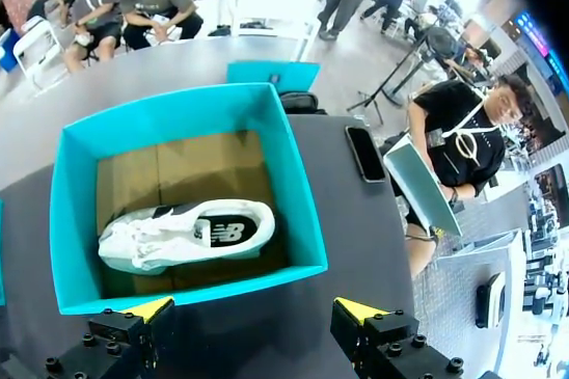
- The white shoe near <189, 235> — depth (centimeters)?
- Roughly 27.8 cm.
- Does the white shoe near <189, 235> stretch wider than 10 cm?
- Nope.
